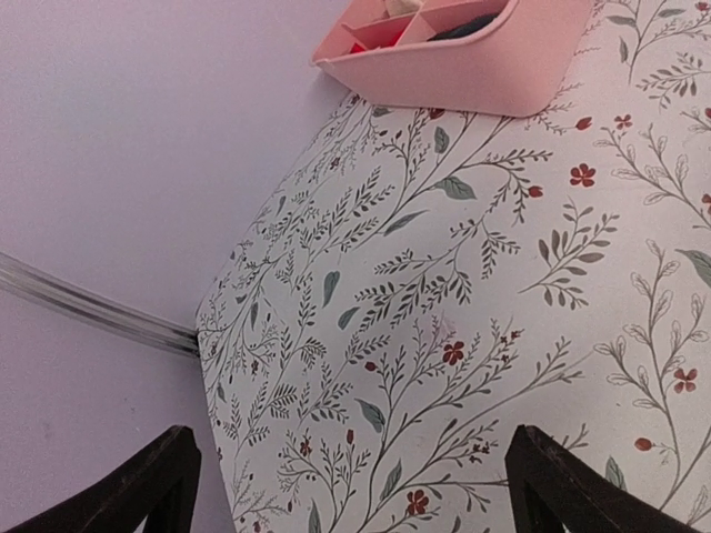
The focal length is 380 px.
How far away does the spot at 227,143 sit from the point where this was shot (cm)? Somewhere near 41.6 centimeters.
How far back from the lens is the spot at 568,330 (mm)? Roughly 165 millimeters from the viewpoint.
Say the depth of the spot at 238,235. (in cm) I'd estimate 48.7 centimeters.
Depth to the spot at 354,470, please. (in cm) 22.3 centimeters, roughly.
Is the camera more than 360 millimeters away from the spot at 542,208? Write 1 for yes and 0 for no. 0
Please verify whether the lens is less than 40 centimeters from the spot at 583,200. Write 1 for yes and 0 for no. 1
